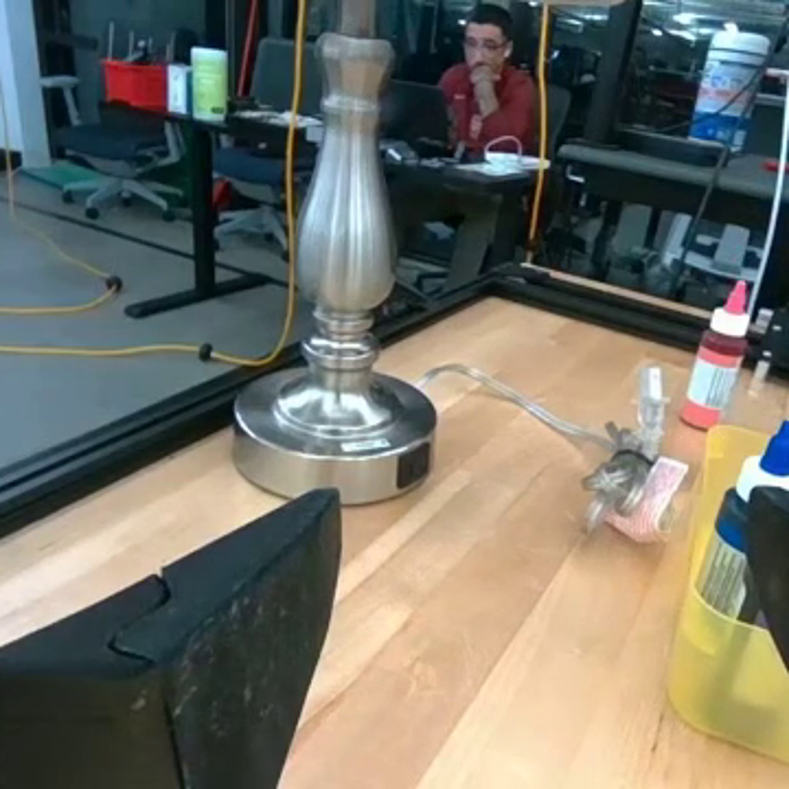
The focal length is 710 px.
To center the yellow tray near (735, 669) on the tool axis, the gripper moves 84 mm right and 130 mm down.
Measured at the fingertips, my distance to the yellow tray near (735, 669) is 195 mm.
